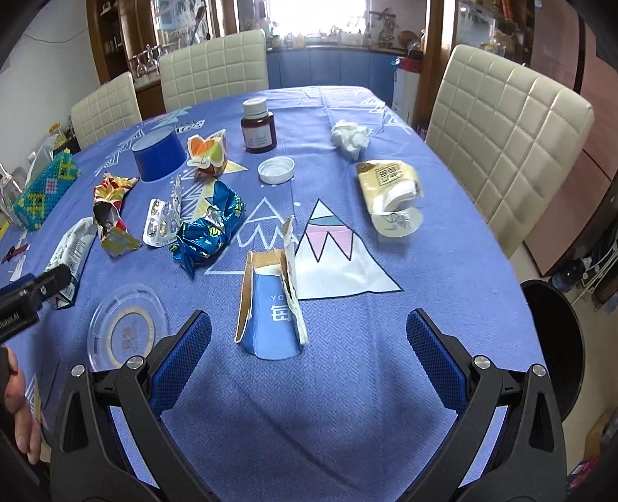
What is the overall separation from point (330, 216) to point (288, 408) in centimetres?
15.7

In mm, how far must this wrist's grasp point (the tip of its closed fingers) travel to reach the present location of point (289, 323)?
28

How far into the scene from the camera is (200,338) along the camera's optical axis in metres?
0.098

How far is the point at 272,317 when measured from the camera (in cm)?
15.2

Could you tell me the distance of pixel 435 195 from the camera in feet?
0.748

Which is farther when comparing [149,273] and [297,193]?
[297,193]

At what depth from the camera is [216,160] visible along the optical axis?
0.817 feet

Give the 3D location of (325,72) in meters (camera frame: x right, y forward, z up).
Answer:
(0.217, 2.389, 2.205)

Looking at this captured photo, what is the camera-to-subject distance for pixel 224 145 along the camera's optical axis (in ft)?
0.889

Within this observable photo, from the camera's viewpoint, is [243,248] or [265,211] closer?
[243,248]

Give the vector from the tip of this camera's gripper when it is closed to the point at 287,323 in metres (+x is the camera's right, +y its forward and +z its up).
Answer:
(-0.015, 0.021, -0.013)

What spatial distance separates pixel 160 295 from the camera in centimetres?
16.5

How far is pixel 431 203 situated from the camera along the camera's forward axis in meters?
0.219

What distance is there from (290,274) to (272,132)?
0.700 ft

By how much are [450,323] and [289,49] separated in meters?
3.194

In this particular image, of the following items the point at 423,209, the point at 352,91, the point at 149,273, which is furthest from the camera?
the point at 352,91

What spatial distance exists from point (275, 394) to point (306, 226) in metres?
0.135

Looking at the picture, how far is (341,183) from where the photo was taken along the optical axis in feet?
0.791

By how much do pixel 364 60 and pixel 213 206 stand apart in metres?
3.210

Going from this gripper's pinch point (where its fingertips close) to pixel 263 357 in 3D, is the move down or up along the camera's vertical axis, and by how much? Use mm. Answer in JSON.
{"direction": "down", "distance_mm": 31}

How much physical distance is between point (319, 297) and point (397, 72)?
2252 millimetres

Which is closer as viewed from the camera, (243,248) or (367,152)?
(243,248)

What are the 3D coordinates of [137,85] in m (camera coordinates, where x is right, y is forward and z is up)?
(-1.221, 1.067, 1.168)

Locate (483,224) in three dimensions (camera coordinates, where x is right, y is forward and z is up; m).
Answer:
(0.184, 0.202, 0.024)

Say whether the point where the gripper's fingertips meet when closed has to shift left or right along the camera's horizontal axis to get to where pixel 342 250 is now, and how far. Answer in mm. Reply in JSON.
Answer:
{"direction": "right", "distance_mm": 26}

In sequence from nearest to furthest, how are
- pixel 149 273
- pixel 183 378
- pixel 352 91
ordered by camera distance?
pixel 183 378
pixel 149 273
pixel 352 91

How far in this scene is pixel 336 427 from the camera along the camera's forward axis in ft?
0.351
